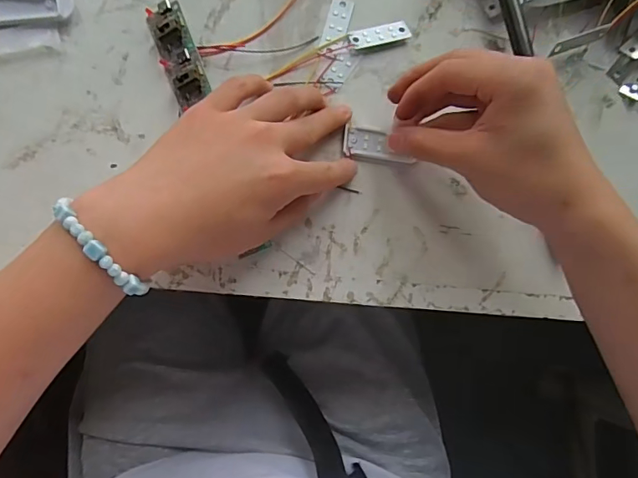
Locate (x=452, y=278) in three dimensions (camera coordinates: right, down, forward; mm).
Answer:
(95, 29, 339)

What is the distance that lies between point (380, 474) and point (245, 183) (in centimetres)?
30.4

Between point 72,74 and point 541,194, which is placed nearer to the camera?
point 541,194

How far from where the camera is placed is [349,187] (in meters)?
0.332

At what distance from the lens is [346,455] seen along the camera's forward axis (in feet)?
1.370

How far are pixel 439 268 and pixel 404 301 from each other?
3.5cm

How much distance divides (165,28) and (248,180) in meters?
0.133

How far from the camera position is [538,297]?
13.73 inches

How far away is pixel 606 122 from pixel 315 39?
0.235 metres

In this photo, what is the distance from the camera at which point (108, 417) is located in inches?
17.77

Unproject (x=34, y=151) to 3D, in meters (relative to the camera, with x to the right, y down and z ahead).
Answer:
(-0.180, -0.055, 0.293)

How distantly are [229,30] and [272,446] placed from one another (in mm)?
346

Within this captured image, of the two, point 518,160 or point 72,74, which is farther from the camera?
point 72,74

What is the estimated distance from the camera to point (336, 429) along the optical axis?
0.440 metres

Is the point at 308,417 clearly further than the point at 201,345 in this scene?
No

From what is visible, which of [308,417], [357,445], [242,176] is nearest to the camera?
[242,176]

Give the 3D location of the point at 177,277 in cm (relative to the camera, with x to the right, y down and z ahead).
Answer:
(-9.2, 2.5, 30.1)

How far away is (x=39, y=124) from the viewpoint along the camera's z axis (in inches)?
11.65

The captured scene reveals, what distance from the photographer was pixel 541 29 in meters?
0.382

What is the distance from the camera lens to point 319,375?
45.7 cm

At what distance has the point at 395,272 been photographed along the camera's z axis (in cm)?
33.1

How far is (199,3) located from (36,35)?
10.7cm

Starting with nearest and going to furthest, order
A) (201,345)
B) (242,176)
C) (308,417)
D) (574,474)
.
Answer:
(242,176) < (308,417) < (201,345) < (574,474)
